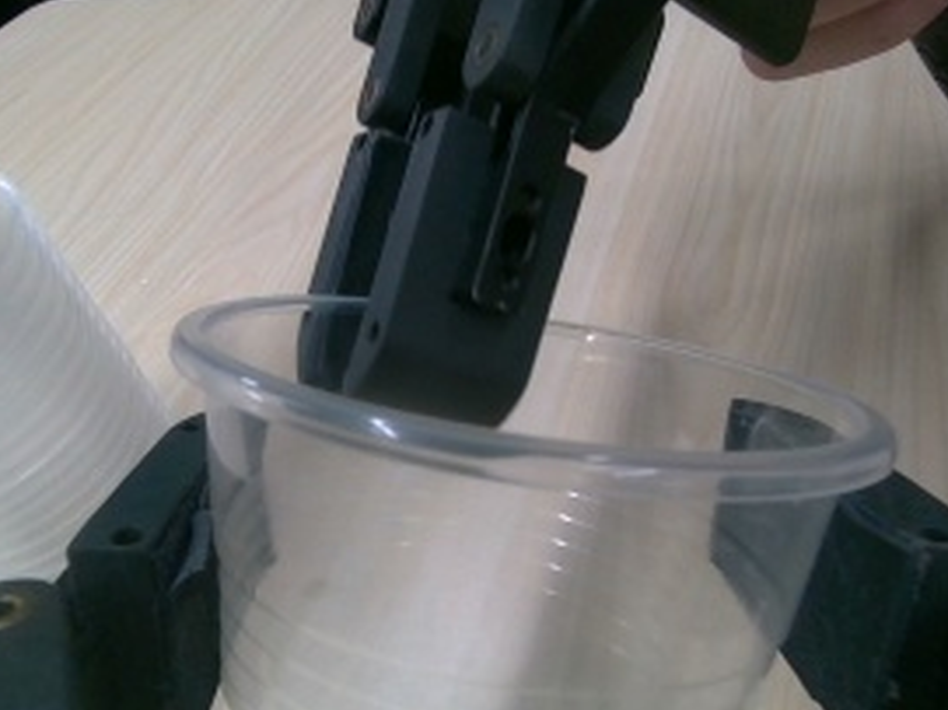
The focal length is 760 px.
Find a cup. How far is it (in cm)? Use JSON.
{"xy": [512, 589], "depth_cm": 5.9}
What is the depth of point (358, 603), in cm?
6.3
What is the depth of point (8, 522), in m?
0.165
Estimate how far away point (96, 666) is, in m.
0.069
